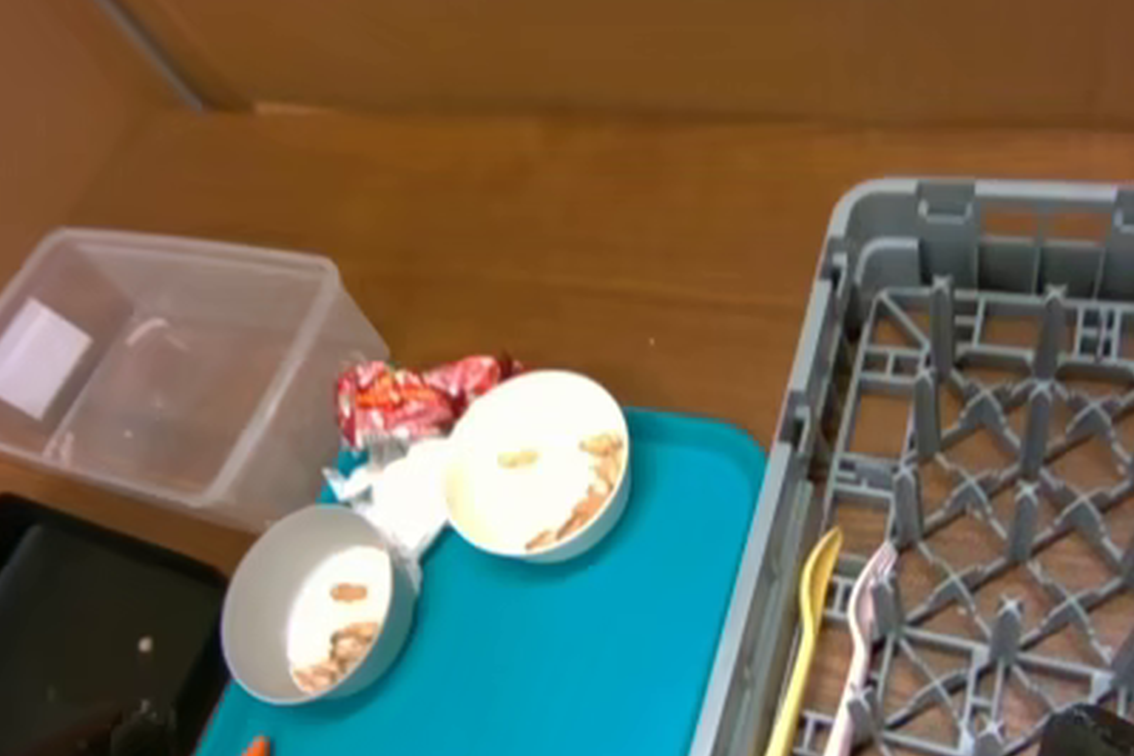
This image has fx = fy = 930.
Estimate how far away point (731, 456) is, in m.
0.552
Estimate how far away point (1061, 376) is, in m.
0.506
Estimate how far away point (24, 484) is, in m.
0.753
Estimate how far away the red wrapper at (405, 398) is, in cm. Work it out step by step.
Actual span ≈ 10.9 cm
Endpoints: (336, 409), (496, 385)
Span in the image = √((496 − 336)² + (409 − 385)²) = 162 px
Distance = focal length × actual span / span in the image = 930 × 10.9 / 162 = 62.6 cm
